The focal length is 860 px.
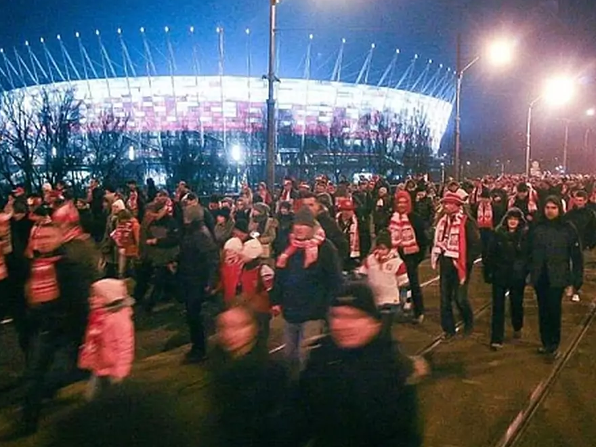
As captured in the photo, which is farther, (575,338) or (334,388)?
(575,338)

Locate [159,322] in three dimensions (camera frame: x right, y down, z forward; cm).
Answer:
(-183, 130, 1137)

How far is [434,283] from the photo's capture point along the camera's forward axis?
1554cm

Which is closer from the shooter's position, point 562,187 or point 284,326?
point 284,326

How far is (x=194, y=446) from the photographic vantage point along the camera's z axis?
6.24 m

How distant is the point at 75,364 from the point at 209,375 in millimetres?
1181

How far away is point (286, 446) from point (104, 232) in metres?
12.8

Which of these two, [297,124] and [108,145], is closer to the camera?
[108,145]

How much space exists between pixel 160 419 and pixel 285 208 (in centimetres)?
550

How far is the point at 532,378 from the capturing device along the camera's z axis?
8.41 m

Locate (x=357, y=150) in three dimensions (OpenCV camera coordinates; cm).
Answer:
(459, -563, 6583)

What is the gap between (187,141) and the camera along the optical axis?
48.1 meters

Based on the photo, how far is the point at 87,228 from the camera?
48.9 feet

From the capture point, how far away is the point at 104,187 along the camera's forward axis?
20.5m

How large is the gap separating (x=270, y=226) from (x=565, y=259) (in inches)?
179

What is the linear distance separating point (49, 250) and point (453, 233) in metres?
4.79

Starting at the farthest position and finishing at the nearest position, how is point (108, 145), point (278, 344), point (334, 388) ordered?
point (108, 145), point (278, 344), point (334, 388)

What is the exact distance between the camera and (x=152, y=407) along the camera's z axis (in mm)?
7295

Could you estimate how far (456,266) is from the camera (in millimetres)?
9720

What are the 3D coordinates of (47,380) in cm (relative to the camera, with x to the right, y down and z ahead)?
(-232, 146, 798)

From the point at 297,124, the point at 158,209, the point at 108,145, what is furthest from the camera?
the point at 297,124

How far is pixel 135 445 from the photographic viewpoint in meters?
6.26

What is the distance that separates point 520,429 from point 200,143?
4669 cm
